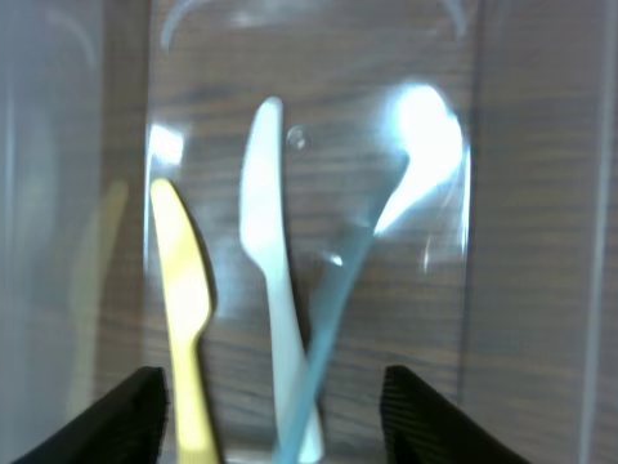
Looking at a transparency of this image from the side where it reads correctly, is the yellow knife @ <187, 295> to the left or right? left
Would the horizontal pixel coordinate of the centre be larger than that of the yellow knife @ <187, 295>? yes
